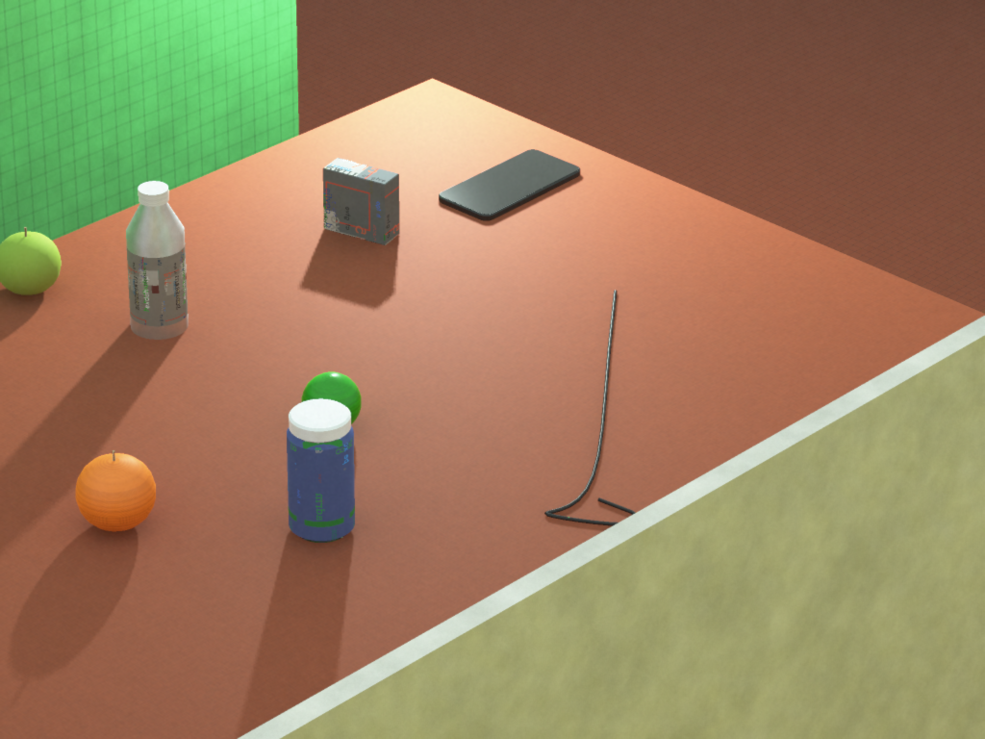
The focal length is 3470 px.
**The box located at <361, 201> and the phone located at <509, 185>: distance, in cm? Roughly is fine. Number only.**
20

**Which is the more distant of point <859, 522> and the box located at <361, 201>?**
box located at <361, 201>

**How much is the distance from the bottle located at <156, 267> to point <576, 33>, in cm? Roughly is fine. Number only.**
227

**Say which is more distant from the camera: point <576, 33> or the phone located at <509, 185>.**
point <576, 33>

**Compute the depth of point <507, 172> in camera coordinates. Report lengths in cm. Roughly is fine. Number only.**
378

